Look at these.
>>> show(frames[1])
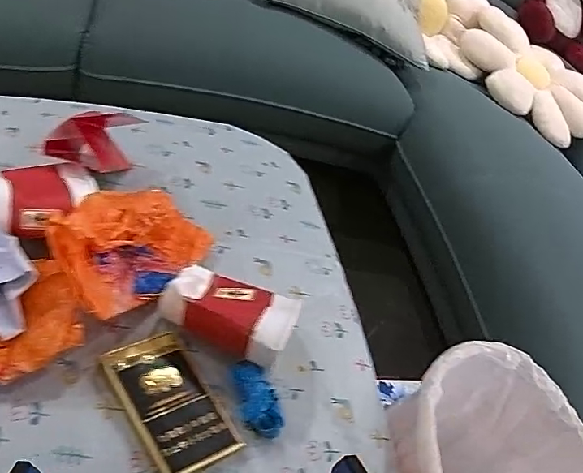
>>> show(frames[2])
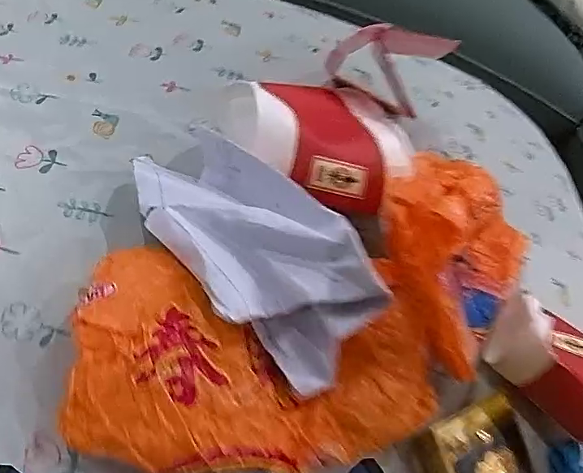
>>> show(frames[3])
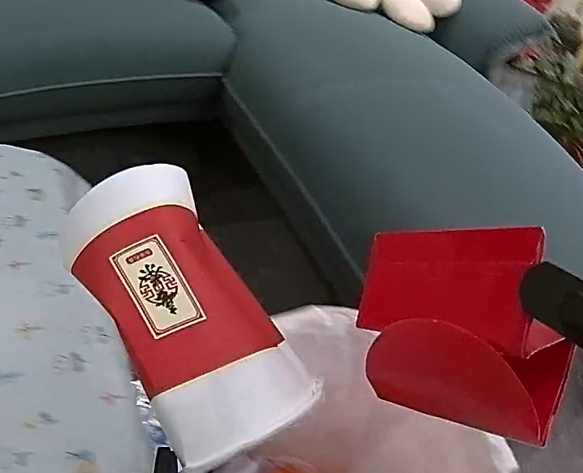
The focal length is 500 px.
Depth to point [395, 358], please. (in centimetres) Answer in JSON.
{"estimate_cm": 19.7}
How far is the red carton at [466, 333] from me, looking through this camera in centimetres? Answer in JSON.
{"estimate_cm": 17.5}
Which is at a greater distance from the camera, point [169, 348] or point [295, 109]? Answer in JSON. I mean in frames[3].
{"estimate": "point [295, 109]"}
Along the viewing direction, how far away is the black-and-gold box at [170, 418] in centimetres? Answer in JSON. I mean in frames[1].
{"estimate_cm": 27.7}
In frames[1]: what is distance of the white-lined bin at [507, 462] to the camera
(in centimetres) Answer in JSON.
{"estimate_cm": 47.7}
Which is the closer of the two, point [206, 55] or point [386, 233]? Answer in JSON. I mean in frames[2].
{"estimate": "point [386, 233]"}
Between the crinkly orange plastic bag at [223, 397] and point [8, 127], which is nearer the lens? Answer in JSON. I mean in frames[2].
{"estimate": "crinkly orange plastic bag at [223, 397]"}
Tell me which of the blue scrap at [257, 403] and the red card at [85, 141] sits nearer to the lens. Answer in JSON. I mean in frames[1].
{"estimate": "blue scrap"}
